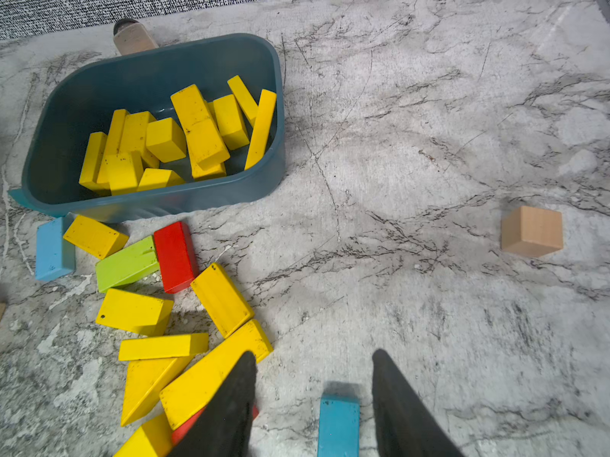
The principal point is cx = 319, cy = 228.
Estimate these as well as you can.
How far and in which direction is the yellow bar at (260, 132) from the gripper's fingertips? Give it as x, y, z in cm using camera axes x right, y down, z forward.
(-5.1, -13.0, 15.0)
